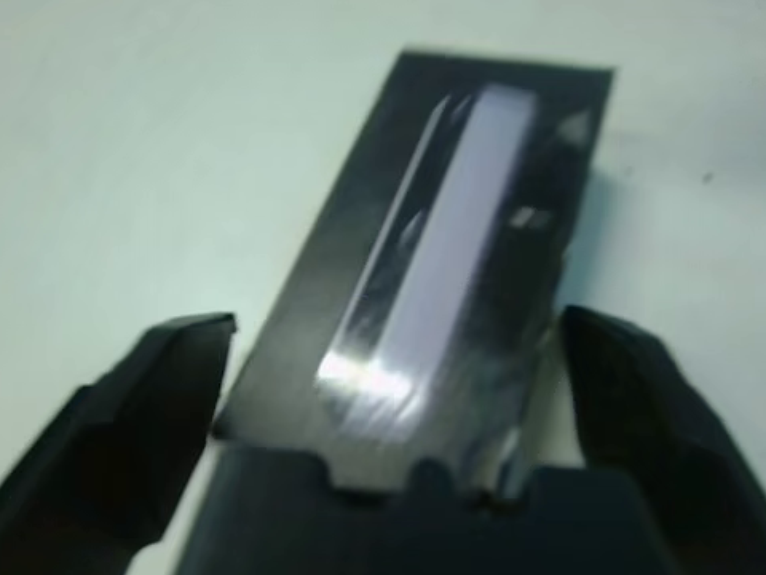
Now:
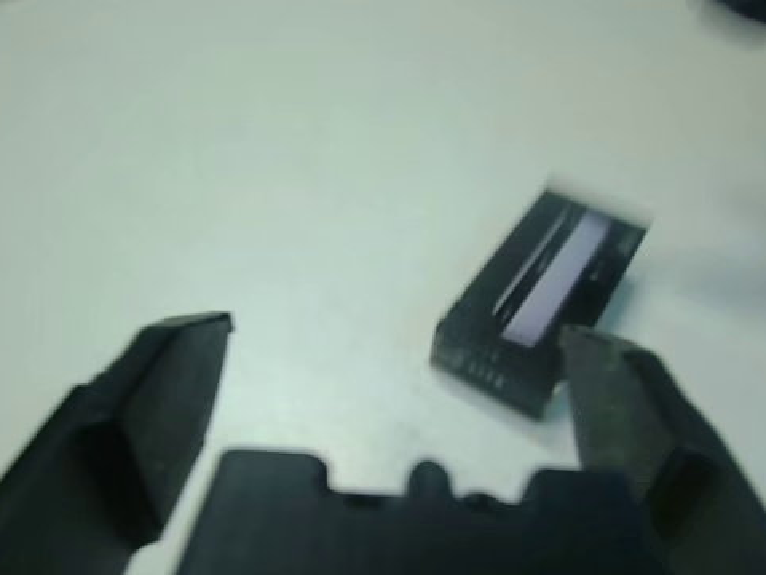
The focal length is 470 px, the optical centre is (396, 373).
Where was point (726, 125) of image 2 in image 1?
out of view
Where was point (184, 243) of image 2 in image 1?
out of view
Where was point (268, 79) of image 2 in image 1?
out of view
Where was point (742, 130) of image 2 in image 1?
out of view
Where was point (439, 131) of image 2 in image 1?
out of view
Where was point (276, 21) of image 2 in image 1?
out of view
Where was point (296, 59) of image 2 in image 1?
out of view
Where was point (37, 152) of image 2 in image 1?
out of view
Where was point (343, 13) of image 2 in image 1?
out of view
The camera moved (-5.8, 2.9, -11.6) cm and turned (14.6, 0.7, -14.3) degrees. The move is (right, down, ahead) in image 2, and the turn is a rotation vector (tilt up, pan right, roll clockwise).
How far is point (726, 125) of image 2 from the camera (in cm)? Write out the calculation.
In image 1: out of view, so can't triangulate
Estimated depth: about 35.4 cm
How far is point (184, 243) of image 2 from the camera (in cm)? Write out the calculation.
In image 1: out of view, so can't triangulate
Estimated depth: about 24.6 cm
